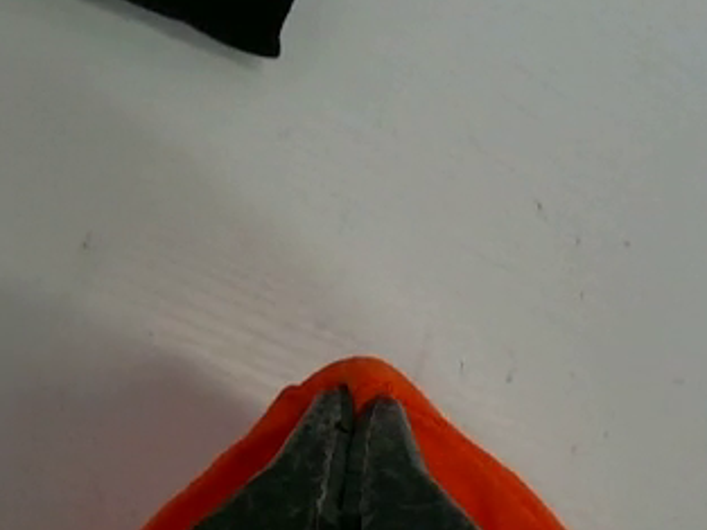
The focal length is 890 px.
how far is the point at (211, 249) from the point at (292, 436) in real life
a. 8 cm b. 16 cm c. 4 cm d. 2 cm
b

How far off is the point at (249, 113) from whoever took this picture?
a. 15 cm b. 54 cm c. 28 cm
c

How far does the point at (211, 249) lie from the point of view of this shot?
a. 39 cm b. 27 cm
b

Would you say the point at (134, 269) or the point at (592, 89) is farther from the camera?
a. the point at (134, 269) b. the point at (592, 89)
b

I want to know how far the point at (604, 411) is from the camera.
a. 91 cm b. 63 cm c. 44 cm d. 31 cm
d

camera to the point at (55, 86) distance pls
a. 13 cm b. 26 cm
b

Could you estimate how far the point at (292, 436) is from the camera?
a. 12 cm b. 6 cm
a

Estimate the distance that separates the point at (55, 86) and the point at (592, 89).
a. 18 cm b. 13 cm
a

